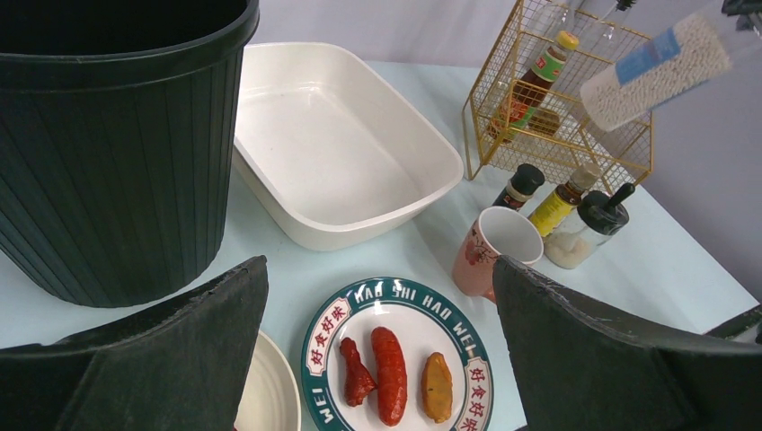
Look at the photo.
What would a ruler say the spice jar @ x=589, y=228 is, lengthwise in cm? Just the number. 15.2
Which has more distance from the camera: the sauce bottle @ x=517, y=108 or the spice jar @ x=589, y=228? sauce bottle
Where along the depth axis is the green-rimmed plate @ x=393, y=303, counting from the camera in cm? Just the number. 44.3
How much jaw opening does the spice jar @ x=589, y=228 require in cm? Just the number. 5.9
